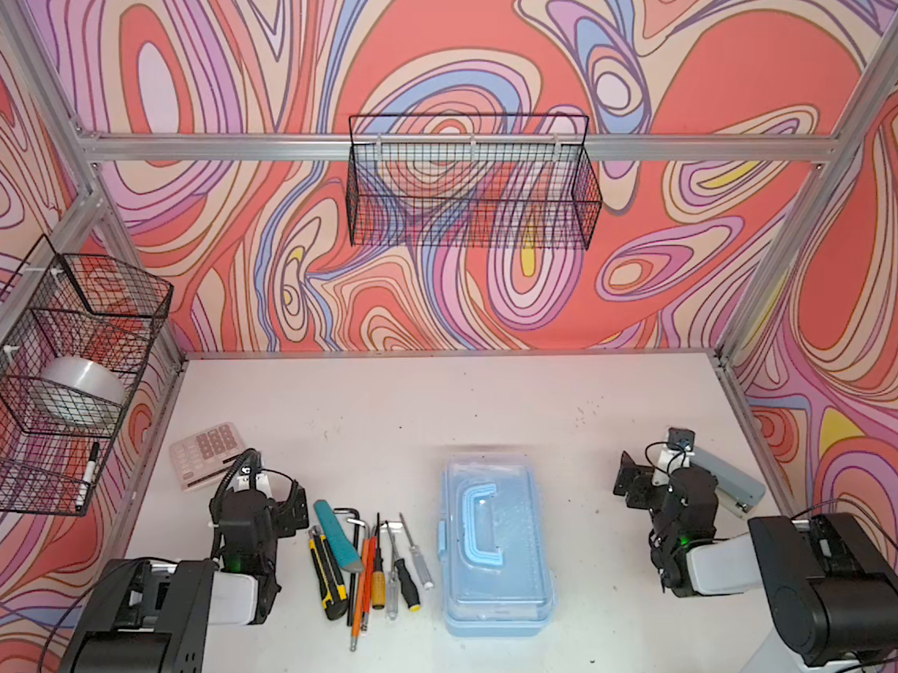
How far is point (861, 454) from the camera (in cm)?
88.9
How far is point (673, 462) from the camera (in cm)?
83.2
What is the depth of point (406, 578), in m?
0.90
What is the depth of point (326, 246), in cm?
109.5
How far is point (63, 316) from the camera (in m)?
0.76
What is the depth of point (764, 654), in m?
0.58
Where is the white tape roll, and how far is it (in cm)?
(86, 396), 71.3 cm
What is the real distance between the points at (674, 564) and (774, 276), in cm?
67.8
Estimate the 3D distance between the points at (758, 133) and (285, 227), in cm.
81.1
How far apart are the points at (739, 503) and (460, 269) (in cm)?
65.6
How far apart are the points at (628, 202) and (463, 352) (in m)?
0.44
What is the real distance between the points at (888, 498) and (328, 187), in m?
0.99
